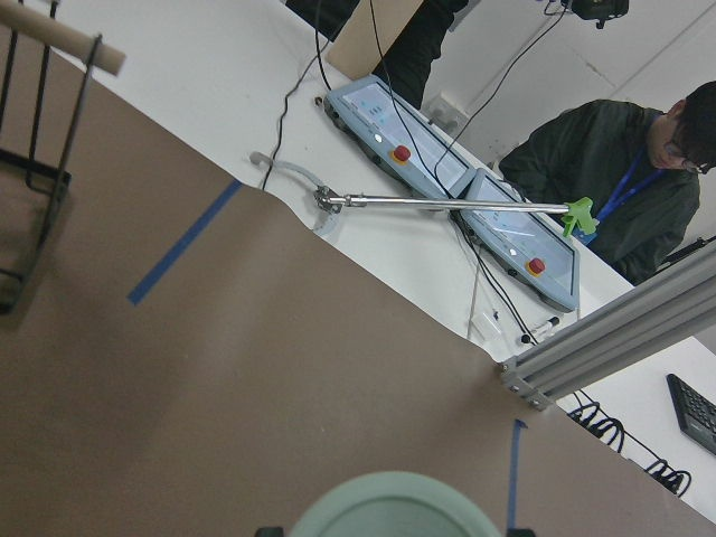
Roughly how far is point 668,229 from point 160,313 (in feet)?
4.985

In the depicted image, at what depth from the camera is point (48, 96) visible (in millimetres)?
461

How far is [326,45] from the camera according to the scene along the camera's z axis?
3.561 ft

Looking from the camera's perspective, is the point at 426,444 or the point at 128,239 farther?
the point at 426,444

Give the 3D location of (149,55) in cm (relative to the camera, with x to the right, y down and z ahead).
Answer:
(-29.9, -31.0, 74.4)

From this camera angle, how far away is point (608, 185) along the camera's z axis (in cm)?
142.5

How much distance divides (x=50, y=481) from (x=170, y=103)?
1.788 ft

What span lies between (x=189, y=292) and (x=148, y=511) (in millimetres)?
170

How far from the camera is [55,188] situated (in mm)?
361

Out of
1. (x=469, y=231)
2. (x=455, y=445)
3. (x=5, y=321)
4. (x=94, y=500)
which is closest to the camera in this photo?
(x=94, y=500)

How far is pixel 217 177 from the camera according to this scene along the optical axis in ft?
1.726

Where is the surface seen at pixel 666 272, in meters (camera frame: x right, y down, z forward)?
(0.278, 0.001, 0.469)

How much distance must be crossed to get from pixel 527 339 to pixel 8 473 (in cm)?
74.2

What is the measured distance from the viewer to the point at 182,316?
0.413m

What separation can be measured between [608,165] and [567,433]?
1.029m

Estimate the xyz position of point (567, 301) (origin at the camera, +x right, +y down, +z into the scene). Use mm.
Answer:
(389, 55, 968)

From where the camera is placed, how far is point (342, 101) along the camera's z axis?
36.54 inches

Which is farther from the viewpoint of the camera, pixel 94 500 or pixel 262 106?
pixel 262 106

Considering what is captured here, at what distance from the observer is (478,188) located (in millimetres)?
1027

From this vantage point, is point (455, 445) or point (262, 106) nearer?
point (455, 445)

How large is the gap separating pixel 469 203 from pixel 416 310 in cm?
39.5

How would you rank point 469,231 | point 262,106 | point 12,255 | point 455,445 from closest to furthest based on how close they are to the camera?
point 12,255 < point 455,445 < point 262,106 < point 469,231

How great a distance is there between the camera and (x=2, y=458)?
0.294m
